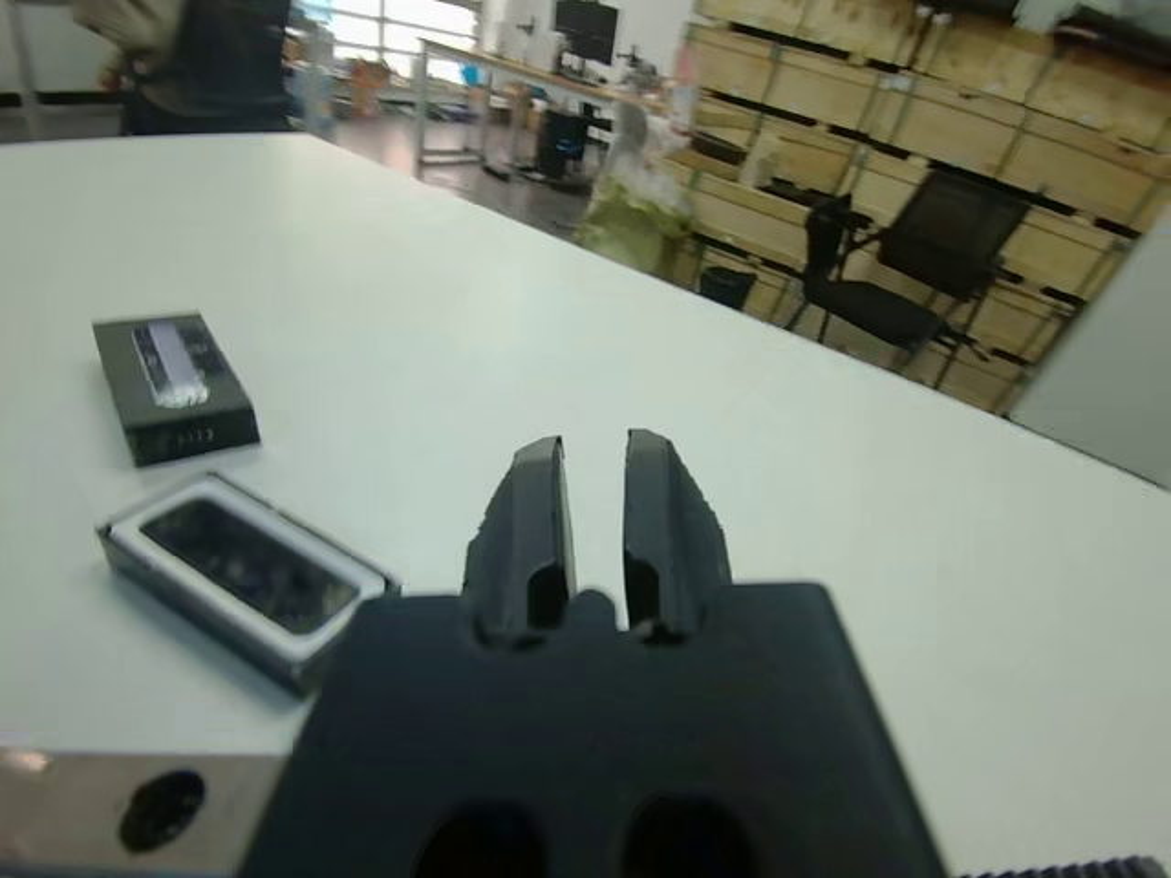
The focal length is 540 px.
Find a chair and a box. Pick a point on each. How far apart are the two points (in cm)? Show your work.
Chair: at (915, 255), depth: about 205.2 cm
Box: at (130, 540), depth: about 20.0 cm
Difference across the image: about 159.3 cm
Depth difference = 205.2 - 20.0 = 185.2 cm
Distance = sqrt(difference across the image^2 + depth difference^2) = sqrt(159.3^2 + 185.2^2) = 244.3 cm
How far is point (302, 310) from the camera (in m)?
0.410
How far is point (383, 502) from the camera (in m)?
0.274
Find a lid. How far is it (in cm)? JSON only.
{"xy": [172, 385], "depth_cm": 26.9}
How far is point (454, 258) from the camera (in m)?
0.570
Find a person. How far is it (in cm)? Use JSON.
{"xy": [200, 55], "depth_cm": 160.5}
